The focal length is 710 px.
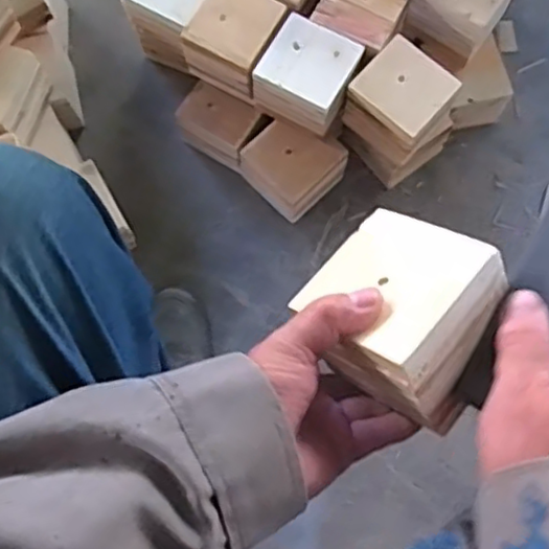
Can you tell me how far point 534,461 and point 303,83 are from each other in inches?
21.08

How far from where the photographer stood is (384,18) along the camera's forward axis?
2.610 ft

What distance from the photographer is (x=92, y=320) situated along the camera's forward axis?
403 mm

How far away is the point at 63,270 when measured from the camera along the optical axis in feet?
1.289

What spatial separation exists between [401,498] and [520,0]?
688 millimetres

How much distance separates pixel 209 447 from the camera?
1.165 ft

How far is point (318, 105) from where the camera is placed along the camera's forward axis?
77.0cm

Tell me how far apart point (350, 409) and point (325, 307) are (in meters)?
0.092

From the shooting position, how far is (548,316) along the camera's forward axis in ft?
1.252

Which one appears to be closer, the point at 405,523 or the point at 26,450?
the point at 26,450

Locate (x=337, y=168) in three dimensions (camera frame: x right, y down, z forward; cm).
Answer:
(7.4, -12.5, 83.0)

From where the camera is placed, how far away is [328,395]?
1.475ft

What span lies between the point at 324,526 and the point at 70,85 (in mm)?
650

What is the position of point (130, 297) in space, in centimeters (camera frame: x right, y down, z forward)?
(-8.7, 1.4, 43.7)

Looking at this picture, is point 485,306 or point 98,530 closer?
point 98,530

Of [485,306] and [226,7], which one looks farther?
[226,7]

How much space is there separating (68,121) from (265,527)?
2.235 feet

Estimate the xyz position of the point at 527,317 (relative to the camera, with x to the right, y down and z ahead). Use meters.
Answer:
(0.139, 0.024, 0.383)

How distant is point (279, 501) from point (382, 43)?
571mm

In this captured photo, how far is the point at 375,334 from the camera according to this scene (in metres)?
0.383

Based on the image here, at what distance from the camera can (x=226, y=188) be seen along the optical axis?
890 mm

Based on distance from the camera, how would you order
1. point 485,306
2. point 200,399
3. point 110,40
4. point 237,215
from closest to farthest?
point 200,399 < point 485,306 < point 237,215 < point 110,40

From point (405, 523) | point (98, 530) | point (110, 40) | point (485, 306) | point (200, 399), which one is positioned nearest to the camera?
point (98, 530)
